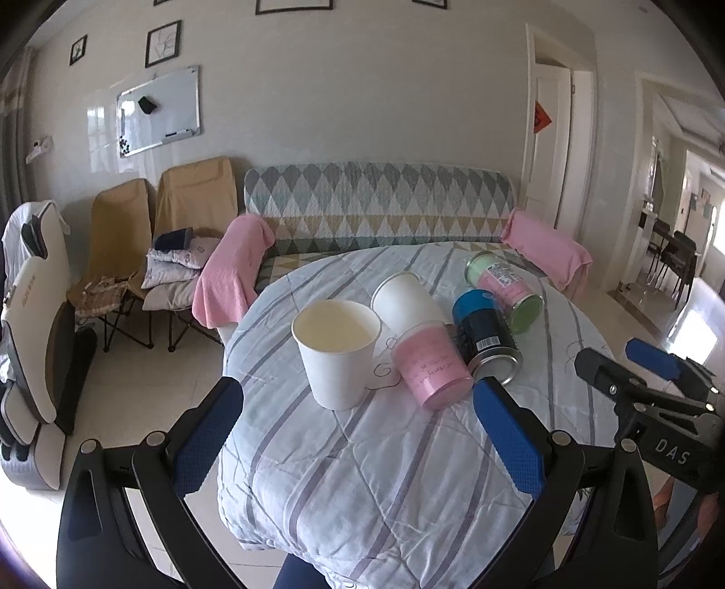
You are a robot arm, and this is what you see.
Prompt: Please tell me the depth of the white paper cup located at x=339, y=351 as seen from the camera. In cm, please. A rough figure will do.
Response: 20

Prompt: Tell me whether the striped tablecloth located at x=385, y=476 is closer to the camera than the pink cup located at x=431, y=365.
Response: Yes.

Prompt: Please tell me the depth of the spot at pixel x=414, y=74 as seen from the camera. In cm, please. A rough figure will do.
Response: 117

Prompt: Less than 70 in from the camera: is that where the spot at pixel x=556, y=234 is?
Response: Yes.

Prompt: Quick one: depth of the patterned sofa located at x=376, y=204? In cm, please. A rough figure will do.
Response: 137

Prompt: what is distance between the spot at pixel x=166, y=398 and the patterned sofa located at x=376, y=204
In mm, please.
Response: 1417

